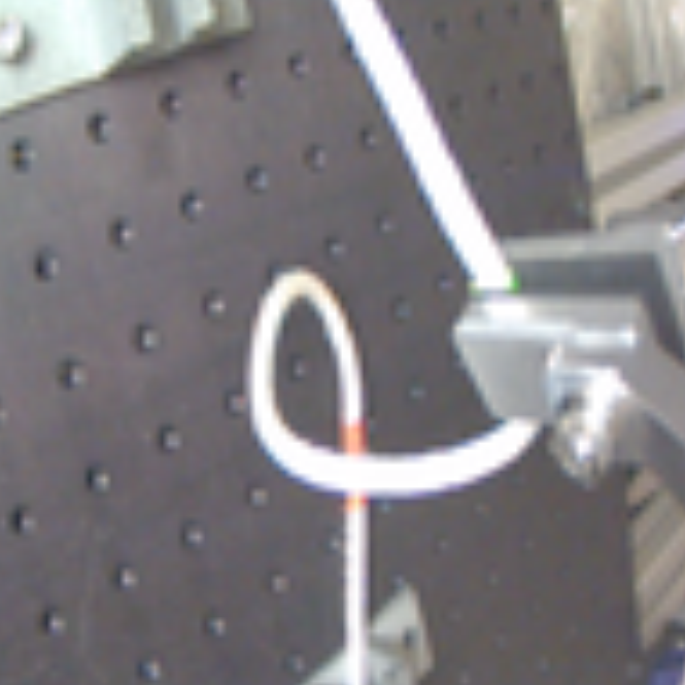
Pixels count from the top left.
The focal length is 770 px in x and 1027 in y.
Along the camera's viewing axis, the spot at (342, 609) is 27.2 cm out.
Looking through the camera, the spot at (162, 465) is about 22.9 cm away.
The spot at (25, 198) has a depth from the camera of 20.2 cm.
